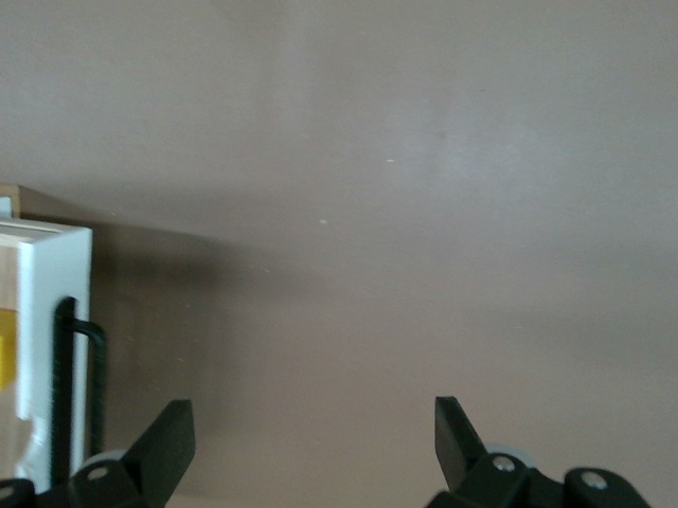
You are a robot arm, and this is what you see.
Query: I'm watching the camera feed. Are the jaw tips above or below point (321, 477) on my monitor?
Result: above
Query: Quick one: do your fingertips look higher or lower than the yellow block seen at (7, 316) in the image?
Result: lower
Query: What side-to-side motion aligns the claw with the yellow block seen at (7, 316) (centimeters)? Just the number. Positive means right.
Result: -28.3
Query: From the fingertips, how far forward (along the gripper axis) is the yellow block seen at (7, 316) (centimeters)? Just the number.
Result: 19.8
